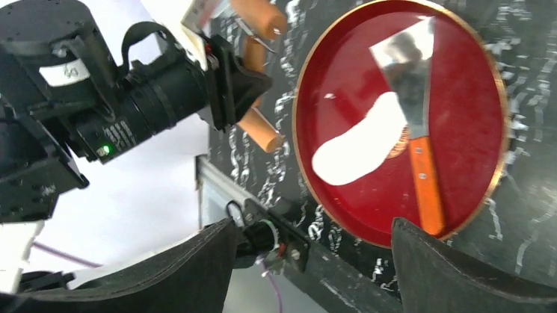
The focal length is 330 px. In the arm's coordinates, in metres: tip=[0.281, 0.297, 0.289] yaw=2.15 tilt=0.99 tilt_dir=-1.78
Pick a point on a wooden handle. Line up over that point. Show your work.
Wooden handle: at (423, 168)
Where the gripper would land: (498, 156)
Offset right in the image ≈ -0.073 m
Offset up in the image ≈ -0.020 m
Image right, in the arm's axes = (cos(yaw), sin(yaw)) = (cos(2.15), sin(2.15)) = (-0.547, 0.837)
Image up, in the arm's axes = (-sin(yaw), cos(yaw)) = (-0.837, -0.547)
Move = offset right × image right + offset up × image up = -0.073 × (-0.547, 0.837) + (-0.020) × (-0.837, -0.547) = (0.057, -0.050) m
Target = tip + move = (0.281, 0.297) + (0.057, -0.050) = (0.338, 0.247) m
Length of the move = √(0.057² + (-0.050)²) = 0.076 m
Lined up before the move (within 0.02 m)? 0.076 ≥ 0.02, so no
